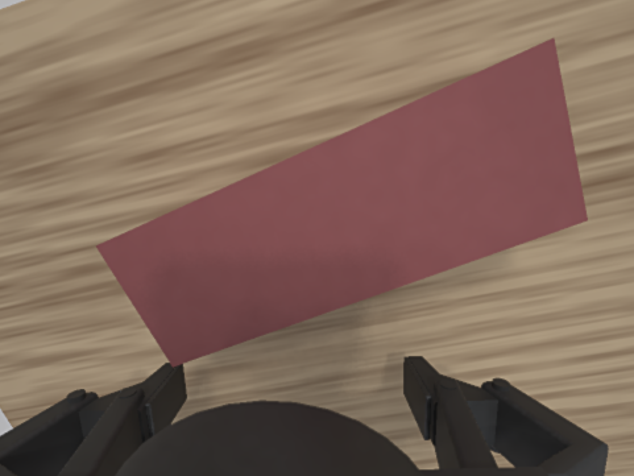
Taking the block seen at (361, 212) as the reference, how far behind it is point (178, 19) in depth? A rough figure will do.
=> Something like 2 cm.
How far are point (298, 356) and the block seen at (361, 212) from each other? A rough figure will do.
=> Just about 8 cm.
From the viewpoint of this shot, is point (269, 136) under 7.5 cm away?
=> No
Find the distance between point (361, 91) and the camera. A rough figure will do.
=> The depth is 11 cm.
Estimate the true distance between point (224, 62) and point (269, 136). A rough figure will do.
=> approx 3 cm
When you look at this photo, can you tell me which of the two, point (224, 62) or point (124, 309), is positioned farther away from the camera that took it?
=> I think point (124, 309).
